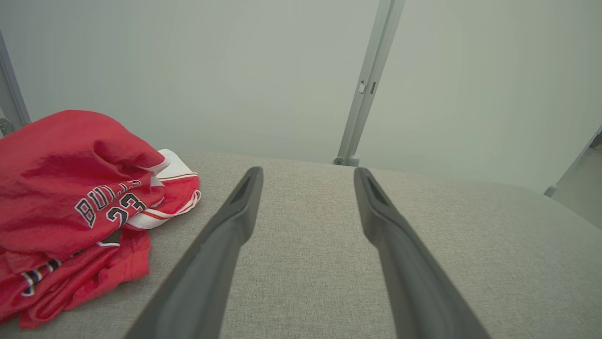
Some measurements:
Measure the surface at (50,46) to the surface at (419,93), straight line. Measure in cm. 105.3 cm.
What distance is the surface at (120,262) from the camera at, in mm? 207 mm.
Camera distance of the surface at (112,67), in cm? 60.3 cm.
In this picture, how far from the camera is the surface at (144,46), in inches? 23.1 in.
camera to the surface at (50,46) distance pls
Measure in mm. 562 mm.
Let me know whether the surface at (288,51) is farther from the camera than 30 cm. Yes.
